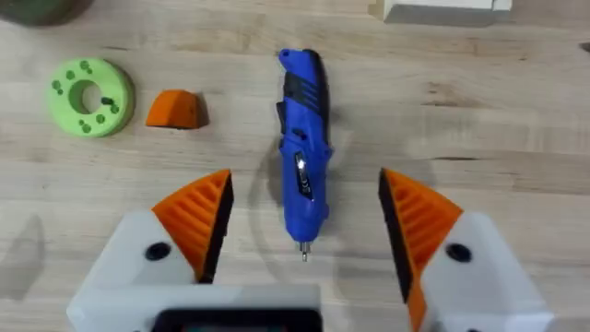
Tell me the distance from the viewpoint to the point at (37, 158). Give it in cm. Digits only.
39.4

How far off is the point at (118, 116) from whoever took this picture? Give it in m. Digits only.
0.369

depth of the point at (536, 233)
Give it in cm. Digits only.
38.5

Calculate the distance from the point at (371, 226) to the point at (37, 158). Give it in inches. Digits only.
15.7

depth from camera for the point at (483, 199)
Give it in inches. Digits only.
15.1

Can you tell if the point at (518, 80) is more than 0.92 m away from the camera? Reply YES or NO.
NO

